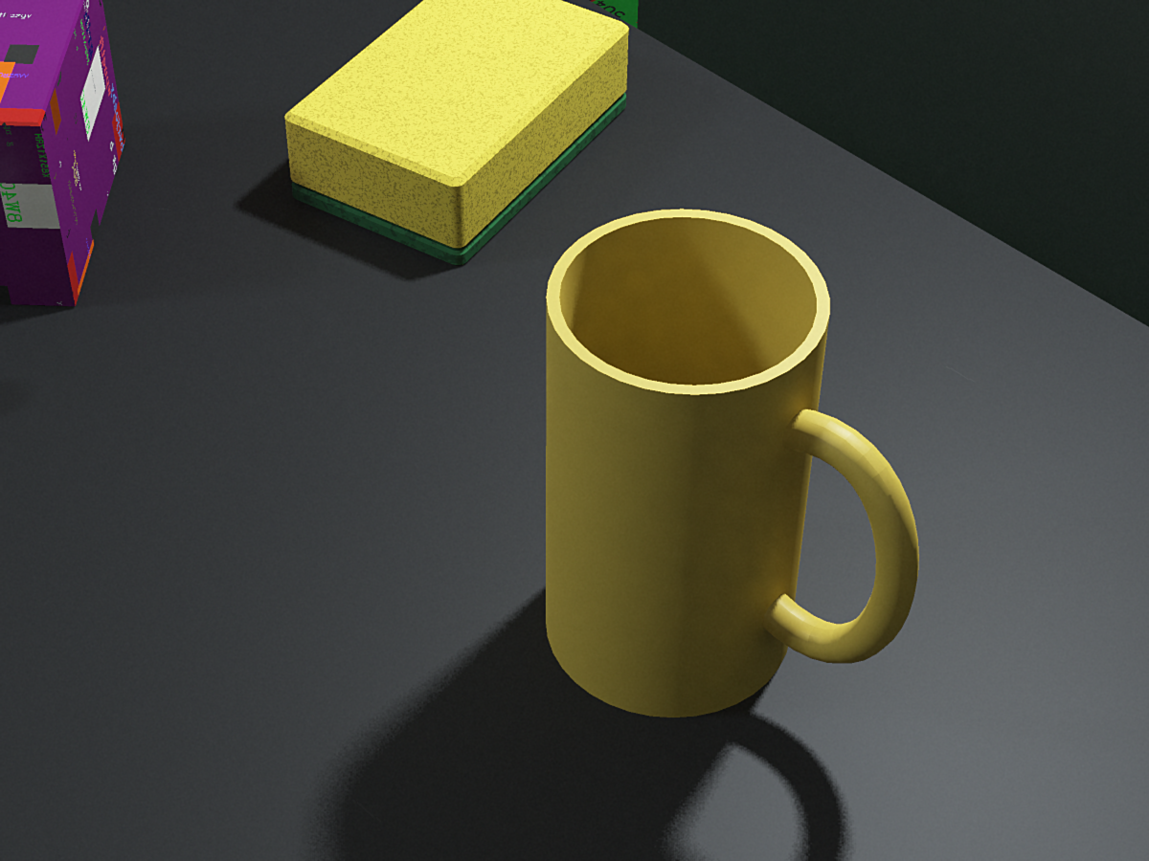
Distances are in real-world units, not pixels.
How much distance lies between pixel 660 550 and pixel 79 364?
0.731 feet

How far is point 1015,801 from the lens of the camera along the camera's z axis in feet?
1.805

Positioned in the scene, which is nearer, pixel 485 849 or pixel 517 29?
pixel 485 849

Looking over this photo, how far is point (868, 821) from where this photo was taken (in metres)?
0.545

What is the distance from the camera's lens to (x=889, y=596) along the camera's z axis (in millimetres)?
516

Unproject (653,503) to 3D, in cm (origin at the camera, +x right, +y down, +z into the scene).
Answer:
(1.8, 1.7, 51.4)

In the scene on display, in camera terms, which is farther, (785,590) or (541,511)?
(541,511)

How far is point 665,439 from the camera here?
49.9 cm

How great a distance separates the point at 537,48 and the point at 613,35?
26mm

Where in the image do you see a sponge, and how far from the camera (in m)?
(457,119), 0.695 m

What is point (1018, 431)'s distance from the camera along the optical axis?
645 mm

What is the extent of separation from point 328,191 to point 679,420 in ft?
0.812

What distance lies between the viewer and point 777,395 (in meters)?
0.498

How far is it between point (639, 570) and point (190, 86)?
316 millimetres

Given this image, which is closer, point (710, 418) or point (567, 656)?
point (710, 418)

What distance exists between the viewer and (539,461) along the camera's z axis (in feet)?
2.081

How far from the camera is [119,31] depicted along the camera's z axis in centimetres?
78.8

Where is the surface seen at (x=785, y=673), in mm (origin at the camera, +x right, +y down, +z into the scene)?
(55, 64, 579)
